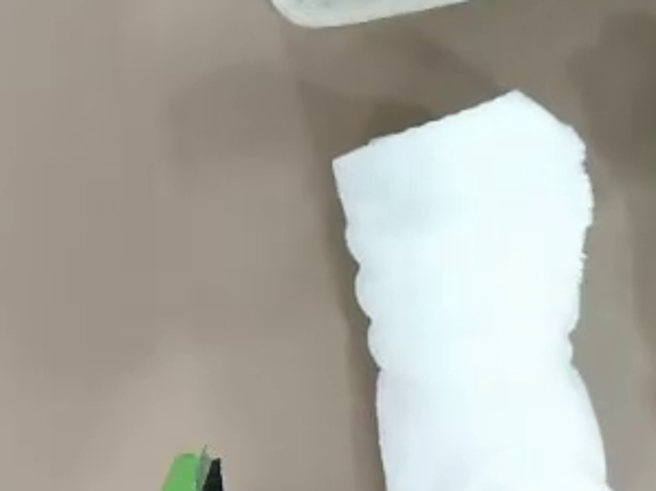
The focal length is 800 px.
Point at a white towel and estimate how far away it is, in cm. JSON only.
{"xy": [472, 366], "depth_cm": 24.9}
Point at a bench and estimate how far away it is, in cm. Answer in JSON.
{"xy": [20, 258], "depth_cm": 24.6}
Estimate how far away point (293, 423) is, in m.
0.29
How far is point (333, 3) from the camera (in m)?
0.28
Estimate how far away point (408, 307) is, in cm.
25.6
